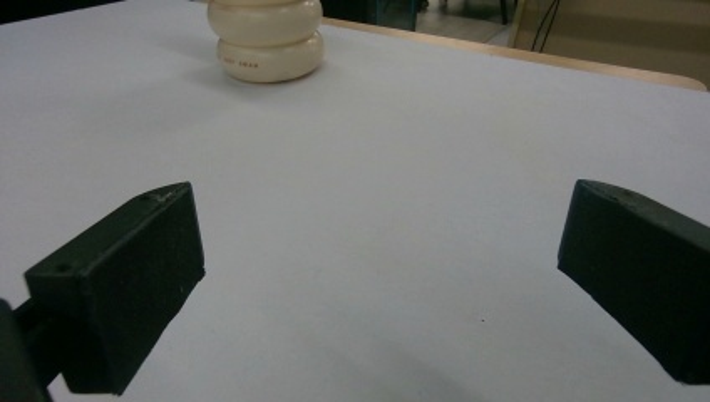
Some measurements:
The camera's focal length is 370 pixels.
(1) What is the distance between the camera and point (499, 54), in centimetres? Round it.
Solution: 44 cm
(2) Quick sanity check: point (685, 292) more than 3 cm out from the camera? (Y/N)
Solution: Y
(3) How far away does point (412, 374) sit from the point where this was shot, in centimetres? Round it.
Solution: 13 cm
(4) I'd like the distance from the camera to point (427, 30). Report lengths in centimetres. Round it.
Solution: 285 cm
